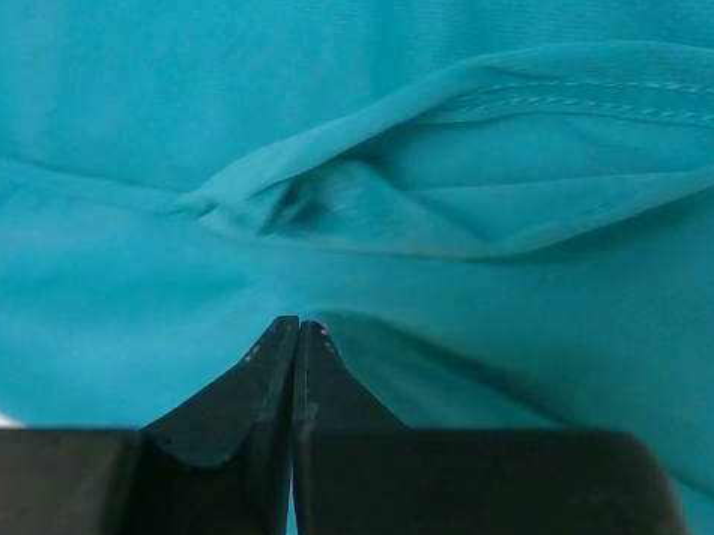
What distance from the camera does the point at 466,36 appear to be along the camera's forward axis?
133 mm

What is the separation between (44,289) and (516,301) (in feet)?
0.547

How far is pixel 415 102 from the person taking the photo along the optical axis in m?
0.134

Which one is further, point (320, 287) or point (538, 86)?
point (320, 287)

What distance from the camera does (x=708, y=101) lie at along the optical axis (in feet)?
0.388

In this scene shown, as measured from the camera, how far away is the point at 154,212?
0.591 feet

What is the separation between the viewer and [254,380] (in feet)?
0.331

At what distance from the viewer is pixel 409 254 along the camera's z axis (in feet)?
0.492

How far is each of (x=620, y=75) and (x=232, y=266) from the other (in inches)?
4.38

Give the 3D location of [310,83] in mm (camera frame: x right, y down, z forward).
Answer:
(-12, -47, 150)

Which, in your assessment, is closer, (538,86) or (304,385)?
(304,385)

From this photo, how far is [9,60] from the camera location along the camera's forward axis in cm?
18.9

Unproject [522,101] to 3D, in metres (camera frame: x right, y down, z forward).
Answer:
(0.036, -0.036, 0.129)

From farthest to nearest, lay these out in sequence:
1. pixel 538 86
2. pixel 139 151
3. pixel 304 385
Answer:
pixel 139 151 → pixel 538 86 → pixel 304 385

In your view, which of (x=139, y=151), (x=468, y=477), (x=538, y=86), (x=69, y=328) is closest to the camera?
(x=468, y=477)

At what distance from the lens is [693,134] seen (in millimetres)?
121

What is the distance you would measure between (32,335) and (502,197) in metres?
0.184

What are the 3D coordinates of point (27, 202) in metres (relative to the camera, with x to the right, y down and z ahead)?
(-0.117, -0.023, 0.202)

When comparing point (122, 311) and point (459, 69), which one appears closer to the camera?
point (459, 69)

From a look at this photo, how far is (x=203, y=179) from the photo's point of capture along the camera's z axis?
0.170 meters

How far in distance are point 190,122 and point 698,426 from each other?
15.2 cm

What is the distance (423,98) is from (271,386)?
7.3 centimetres

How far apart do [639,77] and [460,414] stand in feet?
0.297
